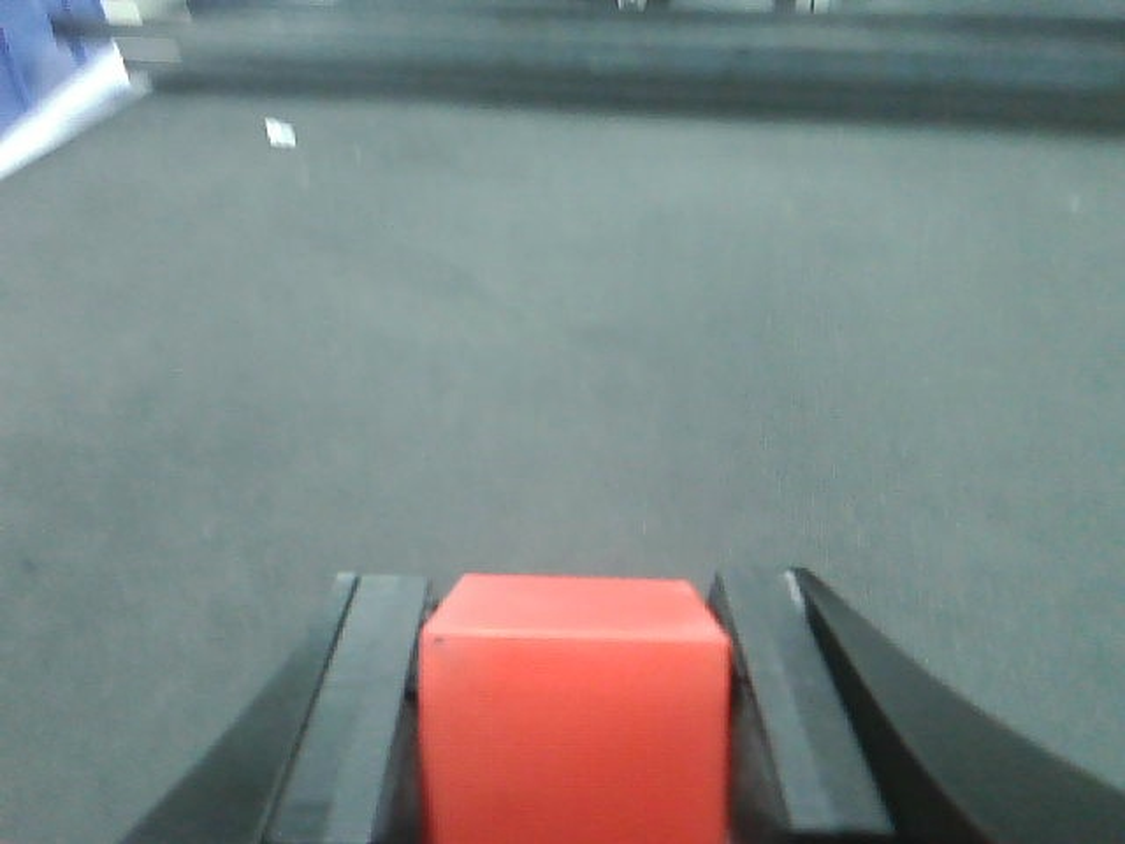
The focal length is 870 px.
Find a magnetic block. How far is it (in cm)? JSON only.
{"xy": [573, 713], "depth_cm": 9.5}
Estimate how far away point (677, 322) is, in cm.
66.5
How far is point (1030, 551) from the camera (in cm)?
47.2
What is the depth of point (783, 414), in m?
0.573
